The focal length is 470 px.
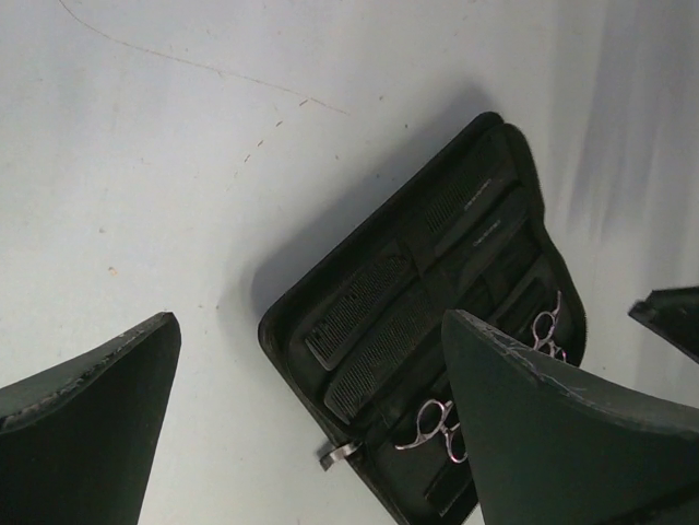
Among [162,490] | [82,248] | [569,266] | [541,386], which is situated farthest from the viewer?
[569,266]

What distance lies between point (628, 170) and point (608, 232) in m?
0.062

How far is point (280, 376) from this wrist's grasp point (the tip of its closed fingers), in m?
0.121

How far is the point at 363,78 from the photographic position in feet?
0.903

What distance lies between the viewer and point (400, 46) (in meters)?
0.289

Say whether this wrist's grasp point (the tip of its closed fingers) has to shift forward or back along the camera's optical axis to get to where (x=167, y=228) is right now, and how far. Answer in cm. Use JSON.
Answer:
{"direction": "forward", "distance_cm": 7.0}

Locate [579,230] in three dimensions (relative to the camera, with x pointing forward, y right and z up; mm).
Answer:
(403, 190, 27)

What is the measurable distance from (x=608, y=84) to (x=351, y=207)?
284 millimetres

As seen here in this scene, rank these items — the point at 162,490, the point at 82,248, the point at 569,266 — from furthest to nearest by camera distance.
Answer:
the point at 569,266
the point at 162,490
the point at 82,248

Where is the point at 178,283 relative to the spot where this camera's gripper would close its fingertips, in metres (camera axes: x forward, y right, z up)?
(0.075, -0.071, 0.009)

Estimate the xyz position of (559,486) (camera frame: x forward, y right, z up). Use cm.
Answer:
(8.1, 3.5, -3.8)

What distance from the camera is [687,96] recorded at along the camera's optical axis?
0.489 m

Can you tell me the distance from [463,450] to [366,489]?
7.4 cm

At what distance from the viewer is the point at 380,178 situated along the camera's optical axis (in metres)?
0.287

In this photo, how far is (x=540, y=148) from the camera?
0.368 m

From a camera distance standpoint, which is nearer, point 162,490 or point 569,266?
point 162,490

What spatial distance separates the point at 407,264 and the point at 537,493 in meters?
0.203

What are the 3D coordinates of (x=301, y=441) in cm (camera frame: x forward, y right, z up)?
(26.8, -2.8, -10.2)

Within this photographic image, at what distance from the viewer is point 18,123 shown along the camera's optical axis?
0.599 feet

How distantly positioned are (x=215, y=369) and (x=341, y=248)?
0.303 ft

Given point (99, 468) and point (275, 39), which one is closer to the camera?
point (99, 468)

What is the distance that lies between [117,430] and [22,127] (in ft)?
0.498

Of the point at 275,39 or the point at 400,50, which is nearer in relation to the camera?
the point at 275,39

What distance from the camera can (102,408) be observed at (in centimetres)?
9.1

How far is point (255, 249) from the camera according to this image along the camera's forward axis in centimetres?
24.5

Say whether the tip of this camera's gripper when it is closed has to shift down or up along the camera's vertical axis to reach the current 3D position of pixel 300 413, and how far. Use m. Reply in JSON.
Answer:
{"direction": "down", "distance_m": 0.067}

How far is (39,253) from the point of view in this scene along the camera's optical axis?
0.190 m
